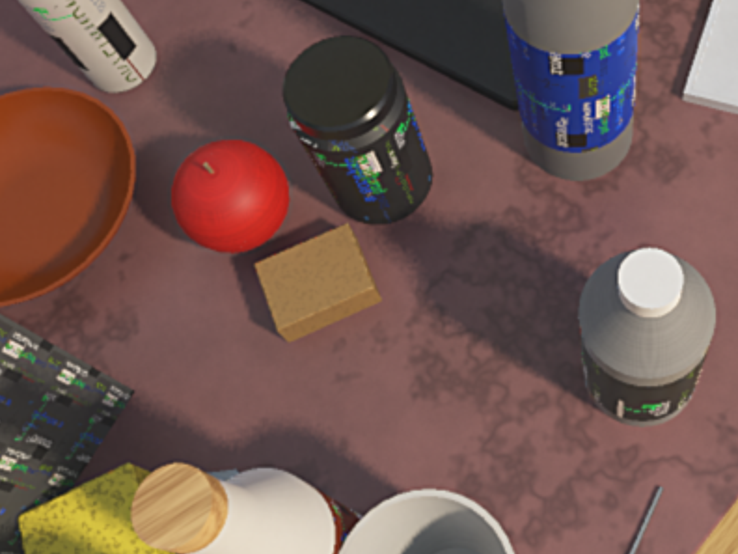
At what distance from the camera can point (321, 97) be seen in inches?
21.33

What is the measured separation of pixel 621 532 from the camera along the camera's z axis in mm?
542

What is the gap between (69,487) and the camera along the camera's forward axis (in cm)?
62.8

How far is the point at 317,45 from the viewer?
21.89 inches

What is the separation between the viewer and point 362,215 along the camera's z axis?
0.632 metres

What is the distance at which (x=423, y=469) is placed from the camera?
582mm

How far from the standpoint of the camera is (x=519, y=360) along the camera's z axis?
592mm
